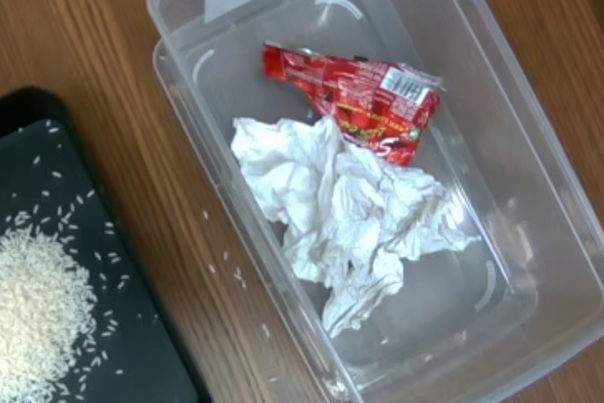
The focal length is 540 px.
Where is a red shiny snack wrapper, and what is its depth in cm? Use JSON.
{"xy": [380, 98], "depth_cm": 39.1}
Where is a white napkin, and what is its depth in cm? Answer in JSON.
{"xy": [362, 208], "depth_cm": 37.8}
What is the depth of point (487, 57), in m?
0.34
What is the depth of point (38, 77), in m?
0.41
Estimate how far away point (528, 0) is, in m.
0.45
